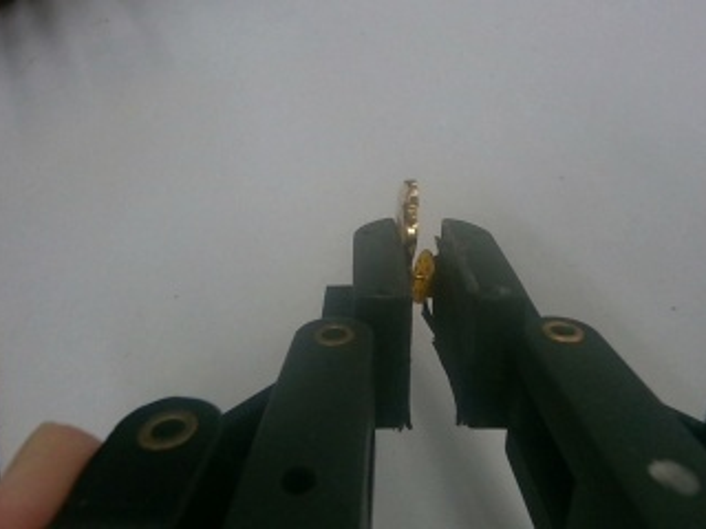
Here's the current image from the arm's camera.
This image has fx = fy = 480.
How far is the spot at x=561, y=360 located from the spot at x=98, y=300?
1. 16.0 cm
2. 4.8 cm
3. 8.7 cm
1. 16.0 cm
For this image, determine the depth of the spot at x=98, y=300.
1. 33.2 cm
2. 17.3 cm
2. 17.3 cm
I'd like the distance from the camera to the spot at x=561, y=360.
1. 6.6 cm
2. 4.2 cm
1. 6.6 cm
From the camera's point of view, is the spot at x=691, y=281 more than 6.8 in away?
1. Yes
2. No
2. No
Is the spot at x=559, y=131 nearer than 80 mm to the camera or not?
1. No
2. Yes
1. No
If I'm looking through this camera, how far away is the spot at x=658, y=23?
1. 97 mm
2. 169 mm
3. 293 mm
2. 169 mm
